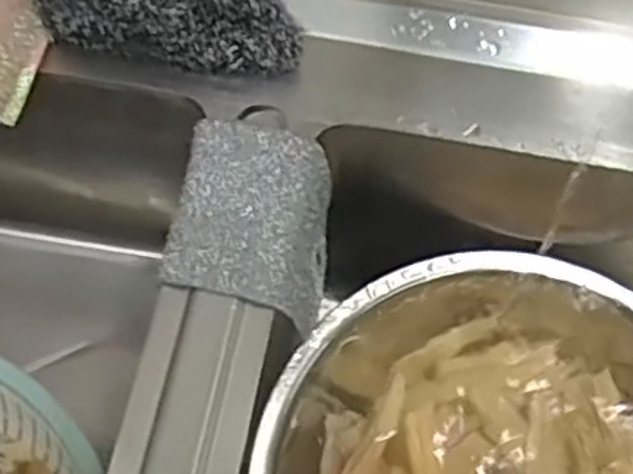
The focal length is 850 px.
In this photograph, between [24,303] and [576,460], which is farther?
[24,303]

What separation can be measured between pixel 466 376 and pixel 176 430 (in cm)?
21.8

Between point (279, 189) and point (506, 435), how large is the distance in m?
0.215

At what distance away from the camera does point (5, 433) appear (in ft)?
1.628

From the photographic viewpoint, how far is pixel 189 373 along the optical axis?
0.354 m

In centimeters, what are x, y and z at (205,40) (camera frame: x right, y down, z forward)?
(-5.2, -9.3, 40.1)

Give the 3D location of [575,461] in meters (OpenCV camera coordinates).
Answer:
(0.150, 0.131, 0.487)

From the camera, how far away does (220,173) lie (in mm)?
390

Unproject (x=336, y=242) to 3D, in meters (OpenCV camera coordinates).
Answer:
(0.012, 0.003, 0.521)

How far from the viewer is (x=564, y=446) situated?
489 mm

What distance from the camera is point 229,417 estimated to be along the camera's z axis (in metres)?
0.348

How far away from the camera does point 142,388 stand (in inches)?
13.89

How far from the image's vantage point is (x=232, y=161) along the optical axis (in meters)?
0.392

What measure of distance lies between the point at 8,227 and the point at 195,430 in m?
0.308

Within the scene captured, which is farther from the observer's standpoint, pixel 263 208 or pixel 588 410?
pixel 588 410

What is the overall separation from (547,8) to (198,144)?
0.609 feet

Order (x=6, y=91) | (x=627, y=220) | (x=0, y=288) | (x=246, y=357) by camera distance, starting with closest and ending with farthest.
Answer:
(x=246, y=357) → (x=6, y=91) → (x=627, y=220) → (x=0, y=288)

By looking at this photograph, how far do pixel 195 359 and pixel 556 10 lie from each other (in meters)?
0.245

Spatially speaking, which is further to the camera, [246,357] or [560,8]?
[560,8]

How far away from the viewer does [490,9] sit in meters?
0.427

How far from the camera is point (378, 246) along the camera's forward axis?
1.682 ft

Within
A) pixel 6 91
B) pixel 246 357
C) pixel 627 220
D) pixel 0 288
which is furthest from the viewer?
pixel 0 288

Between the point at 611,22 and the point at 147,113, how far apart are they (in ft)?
0.782
